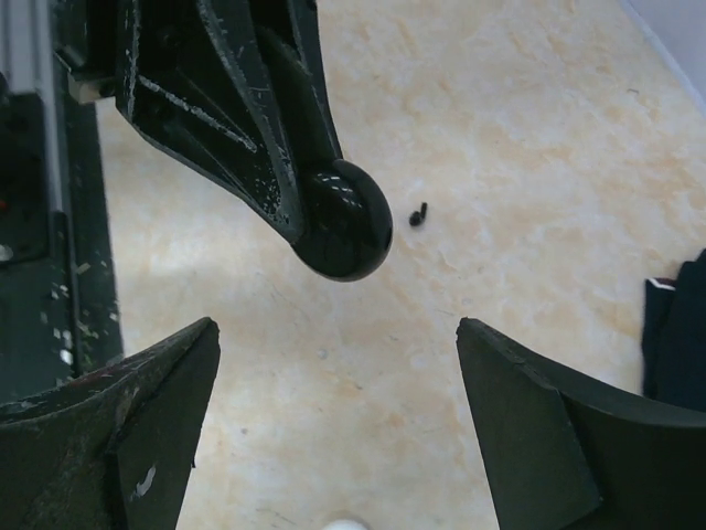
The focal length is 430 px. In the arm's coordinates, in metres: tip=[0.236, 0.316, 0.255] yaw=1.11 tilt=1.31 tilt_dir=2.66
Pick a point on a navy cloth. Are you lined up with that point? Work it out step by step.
Navy cloth: pixel (675, 304)
Going straight down, the gripper lands at: (320, 413)
Gap right in the image ≈ 0.329 m
Gap up in the image ≈ 0.097 m
Image right, in the arm's axes = (cos(yaw), sin(yaw)) = (cos(1.11), sin(1.11)) = (0.445, 0.896)
Image up, in the arm's axes = (-sin(yaw), cos(yaw)) = (-0.896, 0.445)
Move = gap right · image right + gap up · image up = 0.329 · (0.445, 0.896) + 0.097 · (-0.896, 0.445) = (0.059, 0.338) m
Goal = tip + move = (0.236, 0.316) + (0.059, 0.338) = (0.295, 0.654) m
Length of the move = √(0.059² + 0.338²) = 0.343 m
Lined up (within 0.02 m)? 0.343 ≥ 0.02, so no
